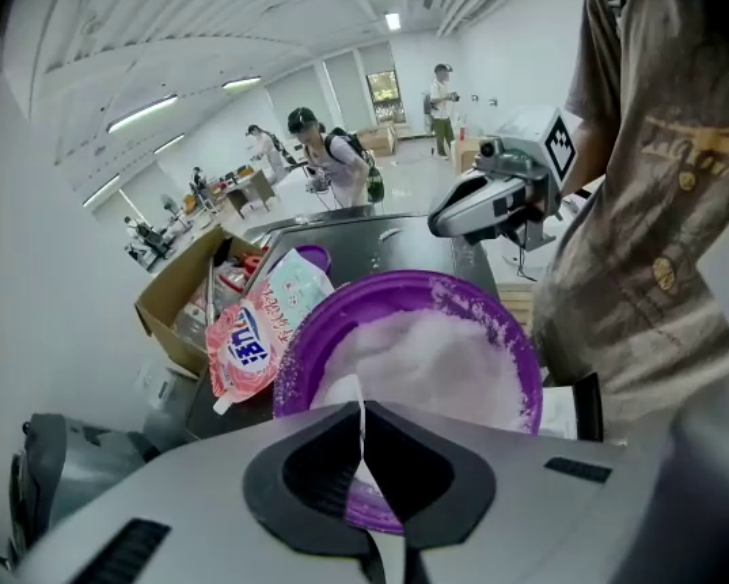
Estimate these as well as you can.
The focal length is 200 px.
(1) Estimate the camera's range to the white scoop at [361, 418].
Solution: About 3.7 inches from the camera.
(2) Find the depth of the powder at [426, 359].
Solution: Close to 6.5 inches.
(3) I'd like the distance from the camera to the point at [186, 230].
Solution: Roughly 162.9 inches from the viewpoint.
